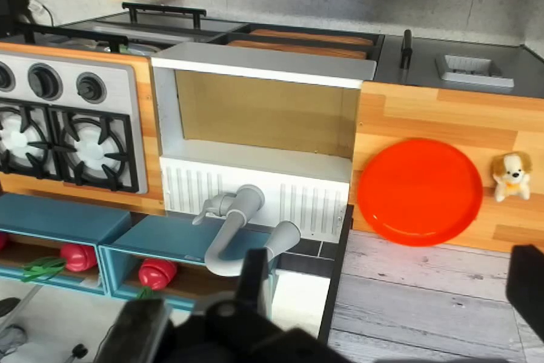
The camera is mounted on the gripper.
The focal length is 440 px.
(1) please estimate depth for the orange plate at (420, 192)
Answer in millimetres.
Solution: The estimated depth of the orange plate at (420, 192) from the camera is 690 millimetres.
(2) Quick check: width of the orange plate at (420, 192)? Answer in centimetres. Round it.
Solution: The physical width of the orange plate at (420, 192) comes out to 19 centimetres.
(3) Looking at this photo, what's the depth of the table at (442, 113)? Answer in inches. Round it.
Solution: Along the camera's viewing axis, the table at (442, 113) is 25 inches out.
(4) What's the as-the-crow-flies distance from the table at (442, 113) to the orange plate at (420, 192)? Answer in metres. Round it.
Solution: The Euclidean distance from the table at (442, 113) to the orange plate at (420, 192) measures 0.13 metres.
